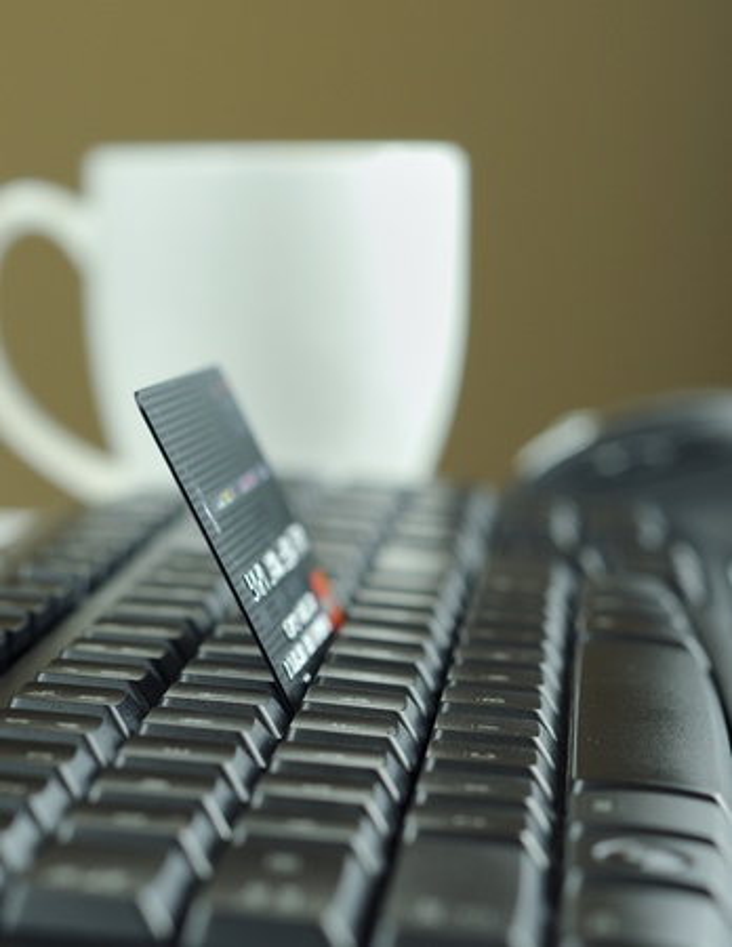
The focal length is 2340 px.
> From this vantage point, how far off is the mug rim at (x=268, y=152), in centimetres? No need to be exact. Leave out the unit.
50
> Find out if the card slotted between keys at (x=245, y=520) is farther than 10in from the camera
yes
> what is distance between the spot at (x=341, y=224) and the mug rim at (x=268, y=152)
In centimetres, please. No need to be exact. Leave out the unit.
2
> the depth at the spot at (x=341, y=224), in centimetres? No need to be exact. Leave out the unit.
50
